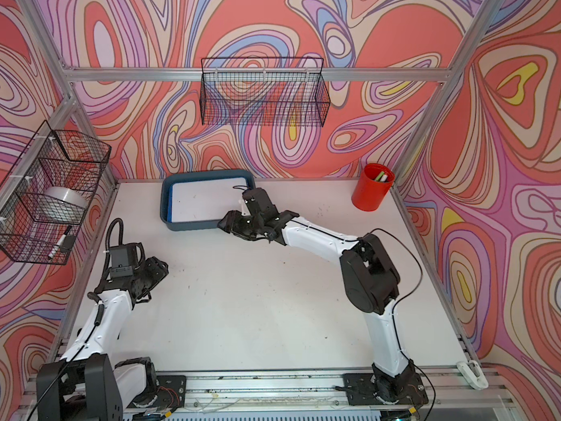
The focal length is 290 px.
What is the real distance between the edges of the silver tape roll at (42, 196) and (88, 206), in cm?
9.9
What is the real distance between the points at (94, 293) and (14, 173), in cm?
38.5
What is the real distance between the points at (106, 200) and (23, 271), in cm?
49.7
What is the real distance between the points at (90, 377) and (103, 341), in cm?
6.3
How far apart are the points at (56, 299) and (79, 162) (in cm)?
44.6
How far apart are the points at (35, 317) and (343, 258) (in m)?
0.82
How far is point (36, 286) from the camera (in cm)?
81.5
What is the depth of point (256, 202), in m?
0.76
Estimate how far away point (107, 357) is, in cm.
42.8
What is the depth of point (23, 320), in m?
0.76
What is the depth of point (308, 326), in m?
0.86
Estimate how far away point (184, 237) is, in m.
1.10
